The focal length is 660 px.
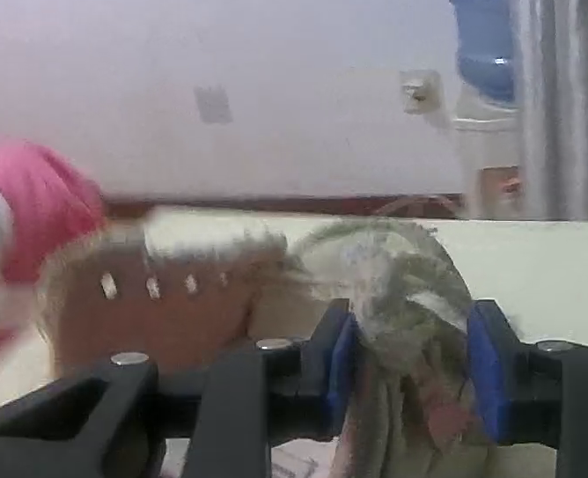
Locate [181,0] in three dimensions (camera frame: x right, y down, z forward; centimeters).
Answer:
(-28.5, -56.4, 150.2)

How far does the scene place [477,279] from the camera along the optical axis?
34.9cm

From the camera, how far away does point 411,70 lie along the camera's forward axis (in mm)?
1367

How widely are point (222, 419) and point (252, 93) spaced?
153.2cm

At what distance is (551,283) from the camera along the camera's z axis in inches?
12.92

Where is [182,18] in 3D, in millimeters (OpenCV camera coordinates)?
(-284, -526, 1528)

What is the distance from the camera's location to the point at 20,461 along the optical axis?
0.068m

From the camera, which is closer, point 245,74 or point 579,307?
point 579,307

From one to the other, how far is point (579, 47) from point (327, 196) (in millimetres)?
890

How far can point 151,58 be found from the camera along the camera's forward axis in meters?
1.627

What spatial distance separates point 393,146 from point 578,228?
3.756ft

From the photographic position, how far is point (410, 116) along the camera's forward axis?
1426 millimetres

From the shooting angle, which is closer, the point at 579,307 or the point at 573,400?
the point at 573,400

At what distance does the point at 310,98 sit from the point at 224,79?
0.756ft

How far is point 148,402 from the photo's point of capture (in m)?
0.088

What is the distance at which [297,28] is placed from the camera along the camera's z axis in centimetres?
142.2

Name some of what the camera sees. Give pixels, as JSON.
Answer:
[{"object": "shoe", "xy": [224, 313]}]

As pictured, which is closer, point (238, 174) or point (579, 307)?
point (579, 307)
